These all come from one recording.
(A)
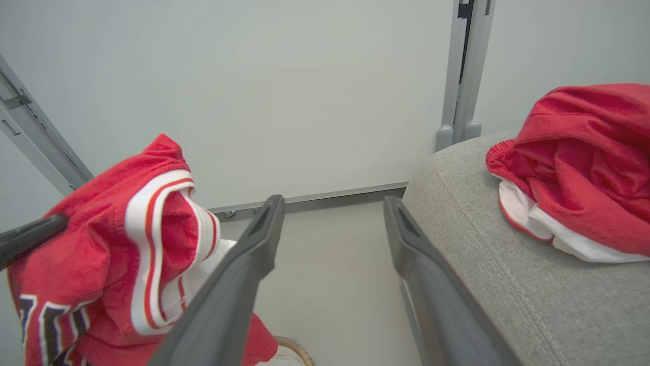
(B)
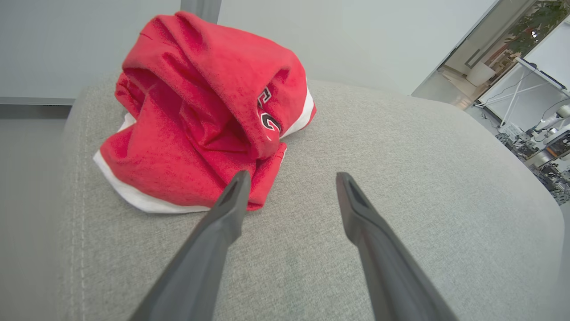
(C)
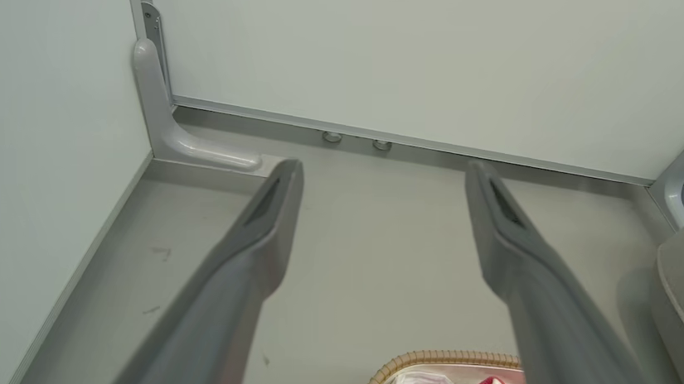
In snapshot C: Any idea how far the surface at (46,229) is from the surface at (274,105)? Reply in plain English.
The direct distance between the surface at (46,229) and the surface at (274,105) works out to 0.376m.
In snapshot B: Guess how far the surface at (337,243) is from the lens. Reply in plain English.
In camera coordinates, the surface at (337,243) has a depth of 0.182m.
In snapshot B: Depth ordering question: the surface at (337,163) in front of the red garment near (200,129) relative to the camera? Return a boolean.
false
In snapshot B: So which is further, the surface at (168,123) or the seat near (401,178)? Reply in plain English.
From the camera's viewpoint, the farther of the surface at (168,123) and the seat near (401,178) is the seat near (401,178).
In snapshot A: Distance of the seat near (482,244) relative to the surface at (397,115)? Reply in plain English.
The segment joining the surface at (397,115) and the seat near (482,244) has a length of 0.420m.
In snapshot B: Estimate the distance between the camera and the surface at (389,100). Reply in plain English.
In camera coordinates, the surface at (389,100) has a depth of 0.463m.
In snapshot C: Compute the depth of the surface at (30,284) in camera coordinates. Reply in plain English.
The surface at (30,284) is at a depth of 0.389m.
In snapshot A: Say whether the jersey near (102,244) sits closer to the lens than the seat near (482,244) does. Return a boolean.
true
